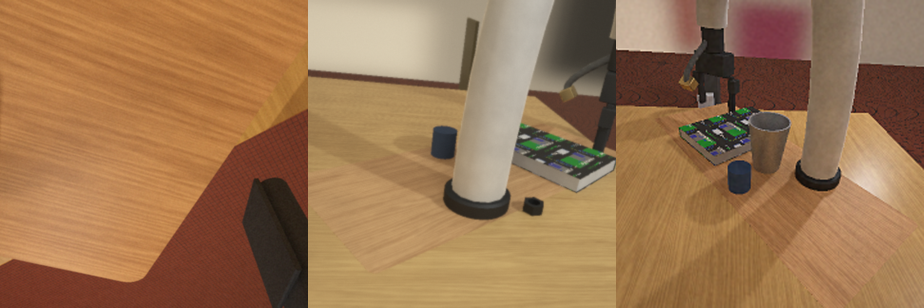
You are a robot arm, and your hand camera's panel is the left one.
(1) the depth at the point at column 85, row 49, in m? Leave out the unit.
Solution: 0.086
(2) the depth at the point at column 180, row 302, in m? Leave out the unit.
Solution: 1.785
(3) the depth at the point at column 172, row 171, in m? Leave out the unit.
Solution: 0.114
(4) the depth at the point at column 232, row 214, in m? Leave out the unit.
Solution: 1.348
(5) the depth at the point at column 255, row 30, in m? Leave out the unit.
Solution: 0.085
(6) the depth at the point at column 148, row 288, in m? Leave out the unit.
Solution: 1.684
